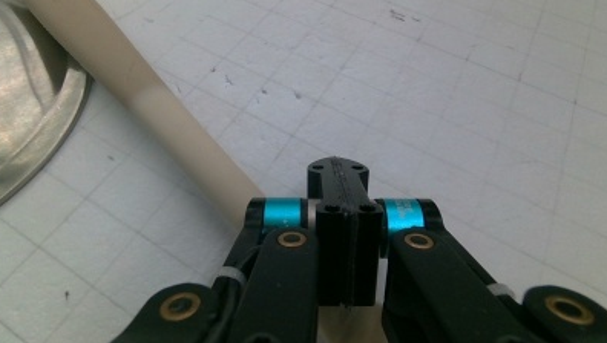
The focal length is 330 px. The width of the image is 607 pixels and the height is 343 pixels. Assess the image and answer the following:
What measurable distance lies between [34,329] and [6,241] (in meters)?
0.032

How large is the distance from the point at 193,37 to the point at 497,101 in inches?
5.45

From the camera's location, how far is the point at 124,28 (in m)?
0.155

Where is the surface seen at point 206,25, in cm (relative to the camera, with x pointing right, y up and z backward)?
(-4.7, 7.0, -15.8)

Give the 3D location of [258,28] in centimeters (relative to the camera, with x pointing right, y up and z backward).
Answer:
(-2.2, 6.9, -15.8)

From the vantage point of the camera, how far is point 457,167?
0.125 m

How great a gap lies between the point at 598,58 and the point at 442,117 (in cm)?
9.2

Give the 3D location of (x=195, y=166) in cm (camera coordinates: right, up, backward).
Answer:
(-3.3, 0.2, -10.1)

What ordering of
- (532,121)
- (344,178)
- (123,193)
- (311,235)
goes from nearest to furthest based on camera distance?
(311,235), (344,178), (123,193), (532,121)

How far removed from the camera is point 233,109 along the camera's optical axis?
0.441ft

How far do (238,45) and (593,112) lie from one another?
0.158 m

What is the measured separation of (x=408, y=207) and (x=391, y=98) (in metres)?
0.075

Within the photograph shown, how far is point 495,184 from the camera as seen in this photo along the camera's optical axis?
0.402 feet

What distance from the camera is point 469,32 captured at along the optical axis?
16.3cm

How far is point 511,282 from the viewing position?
10.6 cm

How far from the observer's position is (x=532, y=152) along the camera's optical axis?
0.428ft

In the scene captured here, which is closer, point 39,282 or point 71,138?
point 39,282

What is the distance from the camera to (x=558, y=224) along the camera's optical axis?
116mm

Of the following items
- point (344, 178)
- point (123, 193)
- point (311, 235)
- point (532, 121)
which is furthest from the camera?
point (532, 121)

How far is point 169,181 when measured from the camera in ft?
0.386

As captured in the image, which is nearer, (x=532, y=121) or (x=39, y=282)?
(x=39, y=282)

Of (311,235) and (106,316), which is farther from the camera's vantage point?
(106,316)

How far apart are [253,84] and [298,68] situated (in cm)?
2.1
